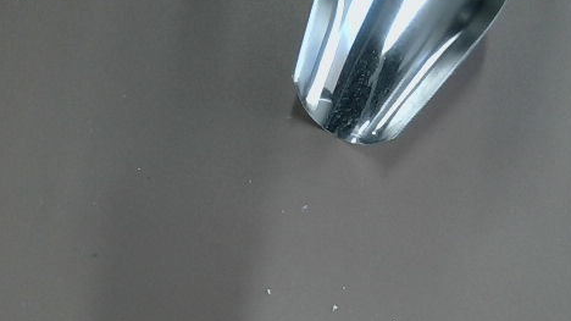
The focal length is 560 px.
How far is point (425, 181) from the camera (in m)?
0.339
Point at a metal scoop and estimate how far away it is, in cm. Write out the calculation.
Pixel: (402, 10)
Edges: (313, 8), (469, 52)
Size in the image = √((469 - 313)² + (52 - 8)²) = 162 px
True size ≈ 9.1 cm
Distance from the camera = focal length · true size / size in the image = 560 · 9.1 / 162 = 31.5 cm
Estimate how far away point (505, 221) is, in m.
0.340
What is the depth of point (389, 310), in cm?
34.1
